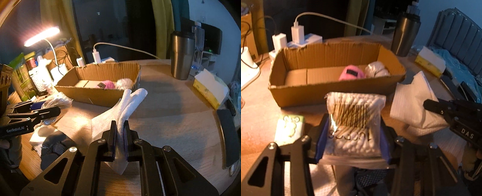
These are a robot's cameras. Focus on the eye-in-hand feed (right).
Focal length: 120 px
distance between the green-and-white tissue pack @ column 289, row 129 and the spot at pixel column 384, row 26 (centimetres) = 121
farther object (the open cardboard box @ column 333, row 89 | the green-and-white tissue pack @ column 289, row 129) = open cardboard box
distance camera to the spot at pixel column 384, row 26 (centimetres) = 101
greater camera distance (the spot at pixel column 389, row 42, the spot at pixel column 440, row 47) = spot at pixel column 440, row 47
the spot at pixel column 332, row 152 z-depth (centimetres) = 9
